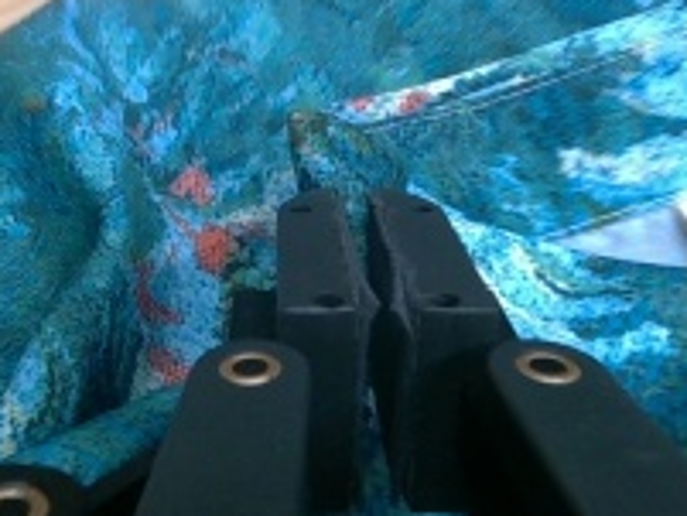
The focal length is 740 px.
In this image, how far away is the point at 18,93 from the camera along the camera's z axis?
10.2 centimetres

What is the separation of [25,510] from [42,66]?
0.236 ft

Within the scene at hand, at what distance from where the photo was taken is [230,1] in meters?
0.135

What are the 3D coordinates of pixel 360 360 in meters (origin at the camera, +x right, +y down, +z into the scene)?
(0.002, 0.011, 0.079)

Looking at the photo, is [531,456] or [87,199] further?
[87,199]

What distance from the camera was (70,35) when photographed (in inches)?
4.49

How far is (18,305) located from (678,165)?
97 millimetres

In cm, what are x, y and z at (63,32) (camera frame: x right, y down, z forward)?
(-4.5, -3.6, 11.3)

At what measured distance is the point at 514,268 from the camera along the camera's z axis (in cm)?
10.4

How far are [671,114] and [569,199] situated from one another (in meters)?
0.022

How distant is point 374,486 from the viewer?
84mm

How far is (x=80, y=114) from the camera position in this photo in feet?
0.352

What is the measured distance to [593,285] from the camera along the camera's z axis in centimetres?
10.4

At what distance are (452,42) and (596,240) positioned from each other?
0.160 ft

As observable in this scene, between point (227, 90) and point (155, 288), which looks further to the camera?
point (227, 90)

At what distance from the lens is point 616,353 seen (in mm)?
100

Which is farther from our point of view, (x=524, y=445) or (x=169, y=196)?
(x=169, y=196)

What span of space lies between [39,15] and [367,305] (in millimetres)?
74

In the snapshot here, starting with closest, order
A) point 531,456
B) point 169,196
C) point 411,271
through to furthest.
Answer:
point 531,456 → point 411,271 → point 169,196

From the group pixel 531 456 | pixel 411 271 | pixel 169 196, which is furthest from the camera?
pixel 169 196

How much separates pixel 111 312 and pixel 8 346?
14 millimetres

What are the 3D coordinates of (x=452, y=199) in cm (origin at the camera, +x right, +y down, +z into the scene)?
(1.6, -0.9, 11.2)

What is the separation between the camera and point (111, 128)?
0.361 ft
